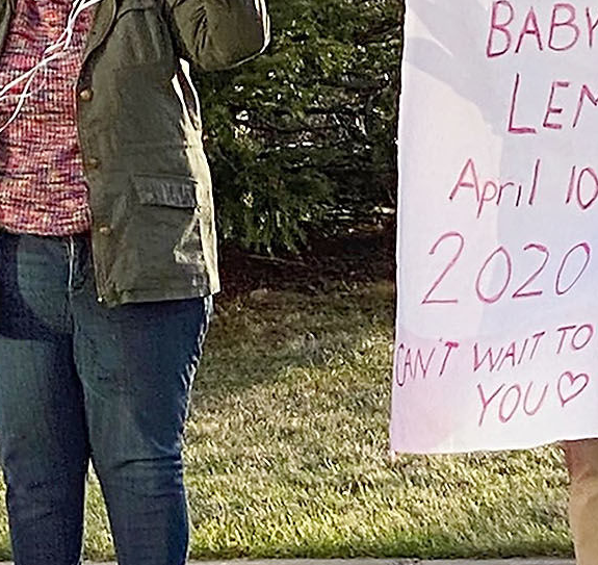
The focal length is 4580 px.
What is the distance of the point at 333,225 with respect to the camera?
22640 millimetres

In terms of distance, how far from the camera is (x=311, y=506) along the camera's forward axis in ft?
45.5

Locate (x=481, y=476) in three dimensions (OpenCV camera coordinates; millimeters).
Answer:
(577, 613, 14518)

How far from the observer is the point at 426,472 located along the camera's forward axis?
1466 cm

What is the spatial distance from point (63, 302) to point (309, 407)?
7301 mm

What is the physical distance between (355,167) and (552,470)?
7530mm

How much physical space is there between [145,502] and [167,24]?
1.04 meters

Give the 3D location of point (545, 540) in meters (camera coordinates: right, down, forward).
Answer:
(0.68, 0.71, 12.64)

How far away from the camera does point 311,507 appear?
1385 centimetres

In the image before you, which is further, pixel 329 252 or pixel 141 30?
pixel 329 252

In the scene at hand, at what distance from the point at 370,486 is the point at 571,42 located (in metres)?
5.13

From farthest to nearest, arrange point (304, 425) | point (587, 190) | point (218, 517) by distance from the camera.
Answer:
1. point (304, 425)
2. point (218, 517)
3. point (587, 190)

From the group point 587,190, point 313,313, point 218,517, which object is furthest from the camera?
point 313,313

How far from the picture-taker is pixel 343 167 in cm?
2205

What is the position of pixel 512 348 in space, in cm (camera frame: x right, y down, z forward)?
(43, 13, 922)

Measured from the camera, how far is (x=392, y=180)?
22.2 m

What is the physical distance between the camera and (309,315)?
20666mm

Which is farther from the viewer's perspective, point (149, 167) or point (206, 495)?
point (206, 495)

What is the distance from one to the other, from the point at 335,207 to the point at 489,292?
41.4ft

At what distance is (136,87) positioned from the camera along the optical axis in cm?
976

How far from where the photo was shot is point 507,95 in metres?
9.45

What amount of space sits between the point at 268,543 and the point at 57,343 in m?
3.07

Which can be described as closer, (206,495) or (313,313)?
(206,495)
